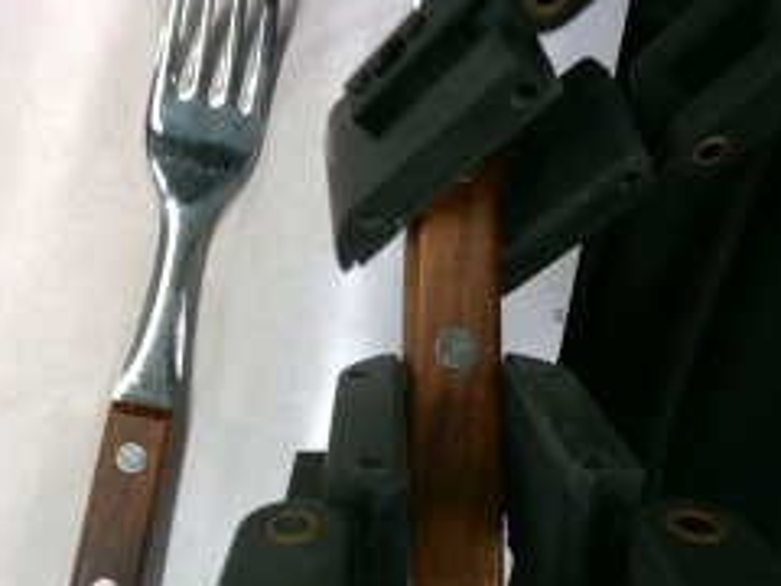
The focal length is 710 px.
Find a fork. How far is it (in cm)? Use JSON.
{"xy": [209, 99], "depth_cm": 15.1}
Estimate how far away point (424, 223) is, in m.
0.092
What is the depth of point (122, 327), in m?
0.148
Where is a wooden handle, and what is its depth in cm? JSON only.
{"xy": [131, 457], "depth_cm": 13.9}
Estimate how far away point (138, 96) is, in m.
0.149
